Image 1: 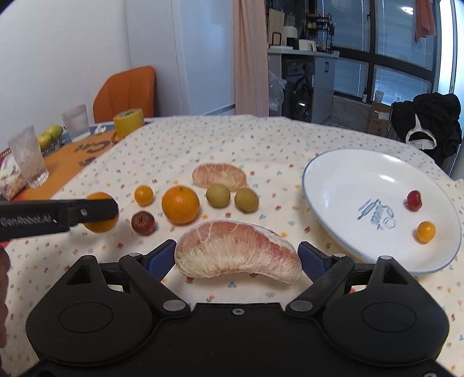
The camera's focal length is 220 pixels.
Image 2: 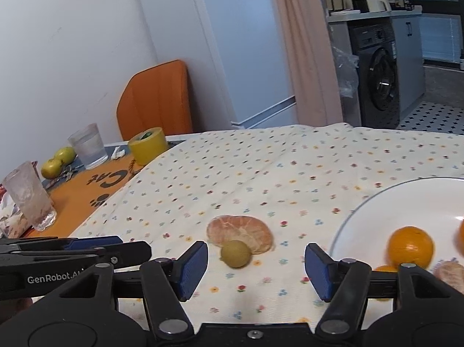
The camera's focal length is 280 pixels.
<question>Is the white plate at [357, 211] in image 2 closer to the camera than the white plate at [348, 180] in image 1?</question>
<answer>Yep.</answer>
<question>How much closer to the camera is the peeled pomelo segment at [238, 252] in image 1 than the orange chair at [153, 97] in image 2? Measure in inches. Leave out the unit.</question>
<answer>41</answer>
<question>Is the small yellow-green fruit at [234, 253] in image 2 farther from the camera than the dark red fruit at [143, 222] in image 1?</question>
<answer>Yep.</answer>
